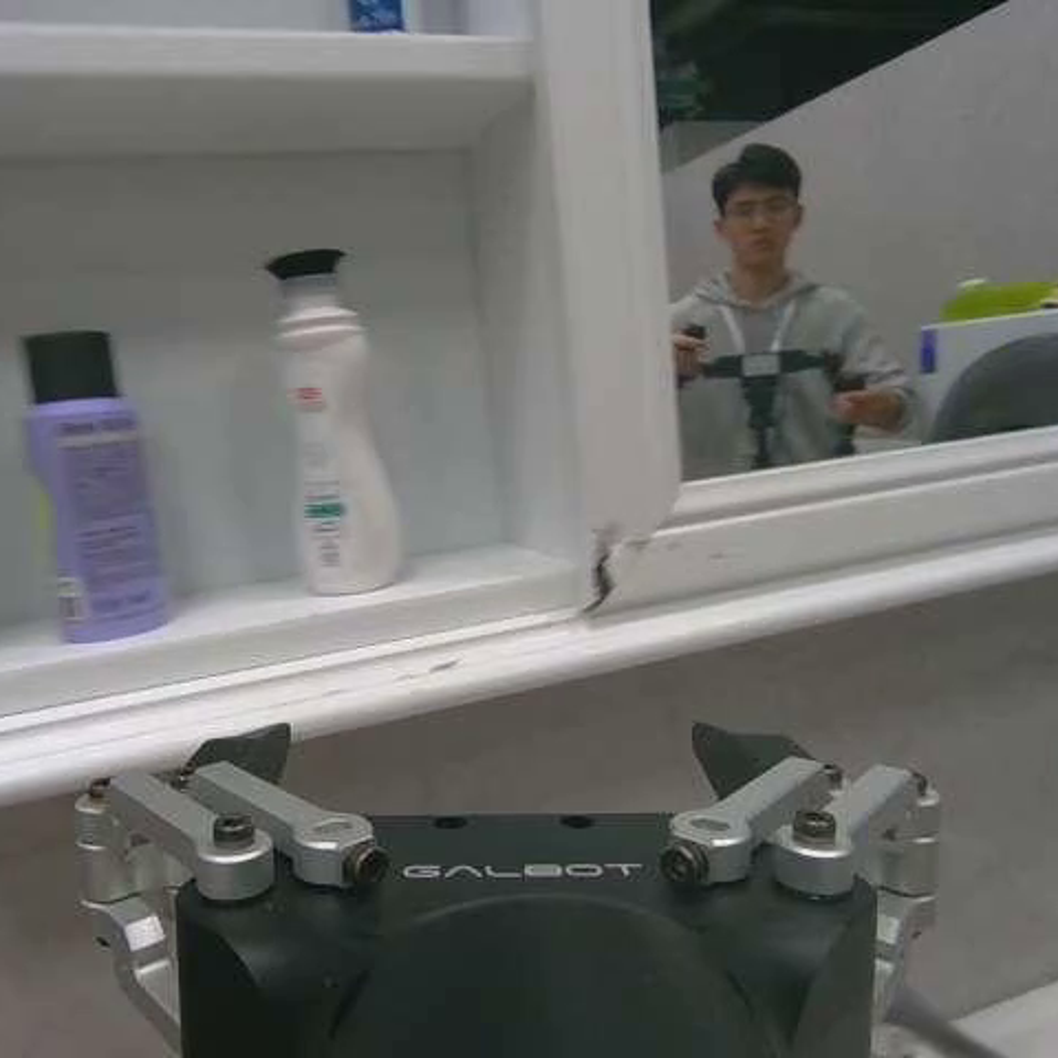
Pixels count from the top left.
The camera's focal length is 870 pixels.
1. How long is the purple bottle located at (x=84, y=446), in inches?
4.8 inches.
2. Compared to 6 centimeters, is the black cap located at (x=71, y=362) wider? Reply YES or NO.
NO.
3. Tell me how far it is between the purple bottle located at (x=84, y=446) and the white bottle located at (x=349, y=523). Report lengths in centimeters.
11.1 centimeters.
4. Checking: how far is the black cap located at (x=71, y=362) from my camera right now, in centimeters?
33.6 centimeters.
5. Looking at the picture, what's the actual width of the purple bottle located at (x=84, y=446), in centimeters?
3.8 centimeters.
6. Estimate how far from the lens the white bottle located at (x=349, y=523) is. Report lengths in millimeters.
378 millimeters.
